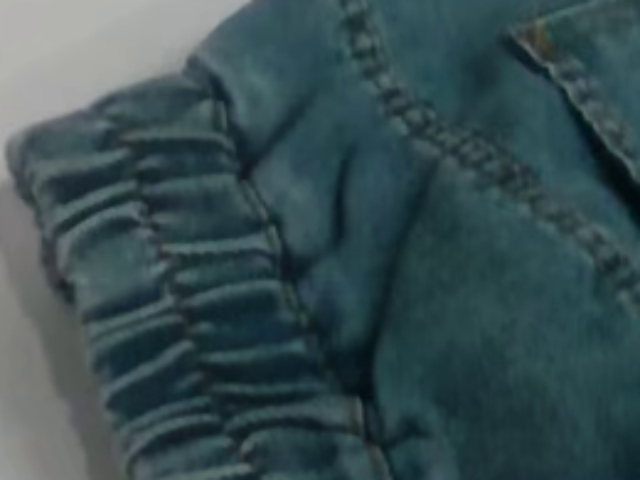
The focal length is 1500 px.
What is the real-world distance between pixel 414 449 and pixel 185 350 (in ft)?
0.164

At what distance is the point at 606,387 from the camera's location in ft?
1.001

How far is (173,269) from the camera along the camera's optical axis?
1.016 ft

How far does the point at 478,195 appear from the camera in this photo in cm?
33.8

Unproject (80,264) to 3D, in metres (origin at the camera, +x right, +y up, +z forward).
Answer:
(-0.047, -0.005, 0.303)

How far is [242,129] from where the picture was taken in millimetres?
328

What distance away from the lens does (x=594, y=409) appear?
30.3 centimetres

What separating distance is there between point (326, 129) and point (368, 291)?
0.147ft

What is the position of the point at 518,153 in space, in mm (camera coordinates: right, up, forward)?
(47, 20, 352)

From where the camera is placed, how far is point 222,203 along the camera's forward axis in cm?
31.9

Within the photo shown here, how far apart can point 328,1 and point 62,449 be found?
127 mm

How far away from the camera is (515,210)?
333 mm

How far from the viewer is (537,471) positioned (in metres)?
0.296

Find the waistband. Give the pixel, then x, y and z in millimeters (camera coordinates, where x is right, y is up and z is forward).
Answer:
(217,429), at (-20, -37, 298)

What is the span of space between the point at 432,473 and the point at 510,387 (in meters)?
0.025
